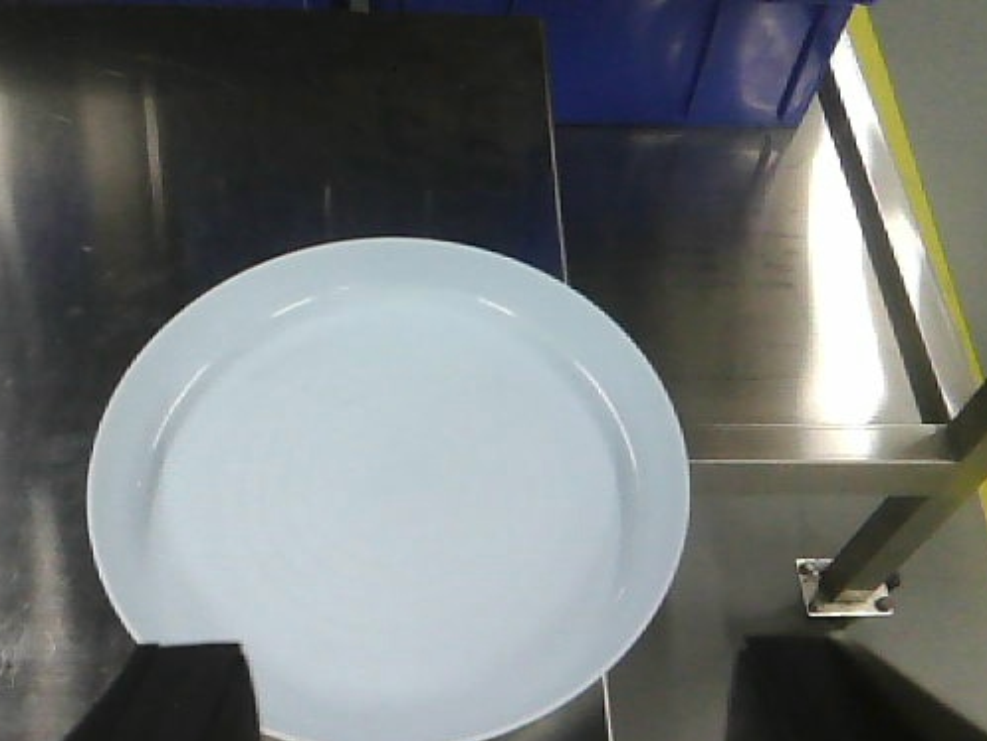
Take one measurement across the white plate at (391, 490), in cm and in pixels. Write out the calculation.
Actual size: about 18.3 cm
Edges: (165, 328), (619, 654)
Size in the image = sqrt((619 - 165)^2 + (654 - 328)^2) = 559 px
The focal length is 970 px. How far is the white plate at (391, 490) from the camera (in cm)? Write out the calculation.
Depth = focal length * actual size / size in the image = 970 * 18.3 / 559 = 31.8 cm
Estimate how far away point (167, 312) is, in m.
0.359
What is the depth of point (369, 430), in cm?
33.2
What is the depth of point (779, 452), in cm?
84.7
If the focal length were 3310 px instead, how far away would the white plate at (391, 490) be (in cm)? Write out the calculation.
Depth = focal length * actual size / size in the image = 3310 * 18.3 / 559 = 108.4 cm
